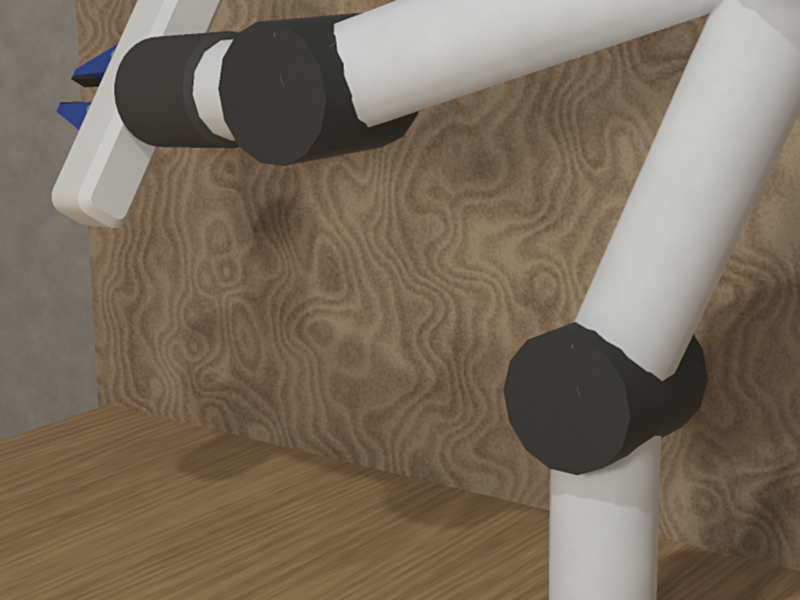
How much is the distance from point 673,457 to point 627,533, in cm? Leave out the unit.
23.0
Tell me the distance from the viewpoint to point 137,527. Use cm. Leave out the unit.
100.5
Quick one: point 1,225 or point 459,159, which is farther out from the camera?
point 1,225
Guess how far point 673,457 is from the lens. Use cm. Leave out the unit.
96.5
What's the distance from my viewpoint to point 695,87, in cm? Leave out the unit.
66.8
